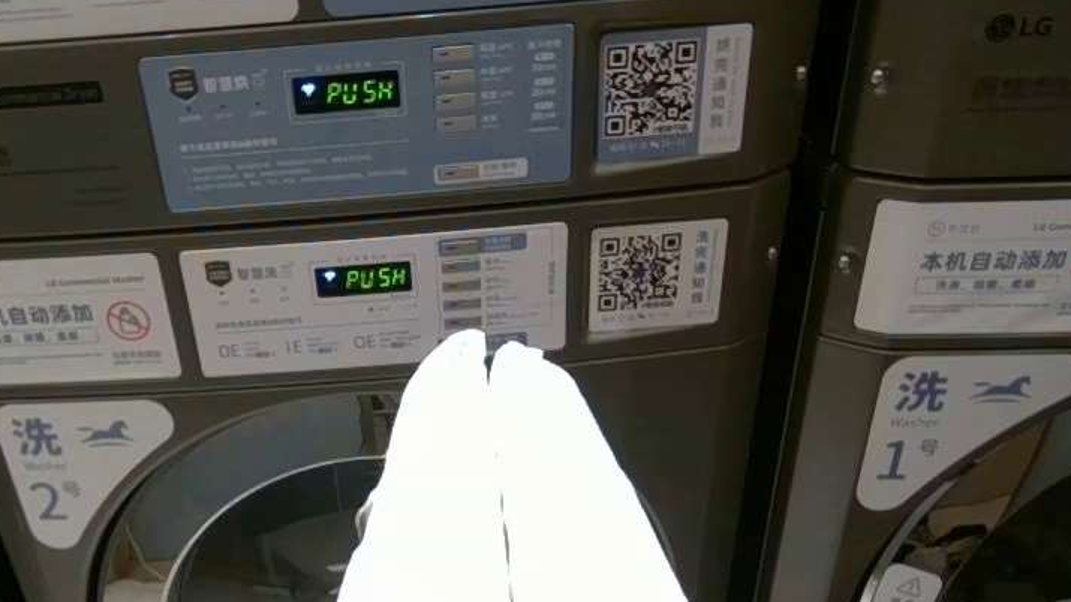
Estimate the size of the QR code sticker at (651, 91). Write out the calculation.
Actual size: about 6.2 cm
Endpoints: (651, 41), (651, 137)
Apparent size = 137 - 41 = 96 px
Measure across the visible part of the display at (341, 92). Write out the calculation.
Actual size: about 7.1 cm
Endpoints: (292, 96), (399, 88)
Apparent size = sqrt((399 - 292)^2 + (96 - 88)^2) = 107 px
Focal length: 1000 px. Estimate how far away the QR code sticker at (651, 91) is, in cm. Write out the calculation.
Depth = focal length * actual size / apparent size = 1000 * 6.2 / 96 = 64.6 cm
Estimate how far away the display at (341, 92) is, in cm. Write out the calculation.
Depth = focal length * actual size / apparent size = 1000 * 7.1 / 107 = 66.4 cm
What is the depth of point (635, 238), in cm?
72.5
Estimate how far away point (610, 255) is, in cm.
73.1
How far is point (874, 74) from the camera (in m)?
0.672
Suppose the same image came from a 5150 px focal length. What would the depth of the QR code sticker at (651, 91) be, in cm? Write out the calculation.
Depth = focal length * actual size / apparent size = 5150 * 6.2 / 96 = 332.6 cm
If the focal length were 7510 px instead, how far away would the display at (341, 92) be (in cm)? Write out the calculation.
Depth = focal length * actual size / apparent size = 7510 * 7.1 / 107 = 498.3 cm
